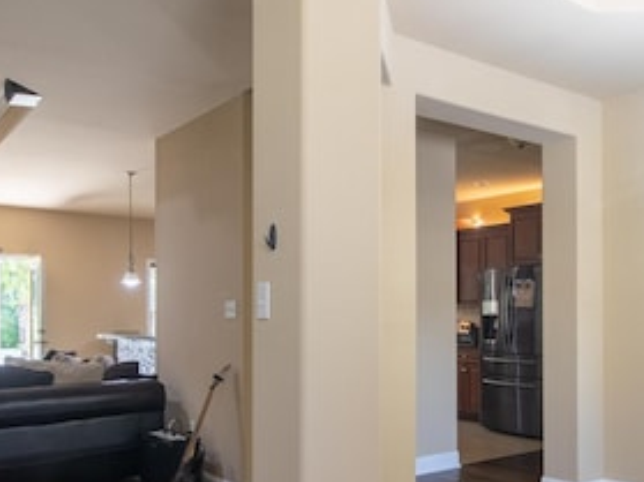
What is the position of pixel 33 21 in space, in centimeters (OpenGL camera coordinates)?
(-139, 104, -369)

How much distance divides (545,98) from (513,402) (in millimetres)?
3662

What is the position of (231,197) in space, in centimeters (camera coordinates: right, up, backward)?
(-57, 26, -469)

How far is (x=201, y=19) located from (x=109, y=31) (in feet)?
1.76

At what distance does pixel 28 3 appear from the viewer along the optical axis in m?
3.49

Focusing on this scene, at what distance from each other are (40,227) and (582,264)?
7.83 m

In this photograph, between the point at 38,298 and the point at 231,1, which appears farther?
the point at 38,298

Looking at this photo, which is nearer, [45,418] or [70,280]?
[45,418]

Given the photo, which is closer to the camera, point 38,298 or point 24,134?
point 24,134

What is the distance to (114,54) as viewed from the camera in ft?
13.4

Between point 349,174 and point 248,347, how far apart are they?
2.53m

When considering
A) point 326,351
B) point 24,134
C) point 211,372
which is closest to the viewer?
point 326,351

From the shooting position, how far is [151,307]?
10.7m

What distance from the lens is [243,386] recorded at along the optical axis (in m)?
4.35

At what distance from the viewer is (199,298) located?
16.6 ft

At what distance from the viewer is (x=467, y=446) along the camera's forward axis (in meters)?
6.34

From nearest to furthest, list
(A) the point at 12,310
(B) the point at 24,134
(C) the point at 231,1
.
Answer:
(C) the point at 231,1 < (B) the point at 24,134 < (A) the point at 12,310

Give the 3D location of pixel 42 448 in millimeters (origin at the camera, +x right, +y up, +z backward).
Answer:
(-1836, -1401, -4612)

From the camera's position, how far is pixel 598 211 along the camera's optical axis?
4.54 metres

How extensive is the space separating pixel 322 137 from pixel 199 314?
3251 millimetres

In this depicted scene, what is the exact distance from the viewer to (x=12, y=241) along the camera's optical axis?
9.72 m

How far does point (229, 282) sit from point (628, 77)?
2.86m

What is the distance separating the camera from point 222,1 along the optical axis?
334cm
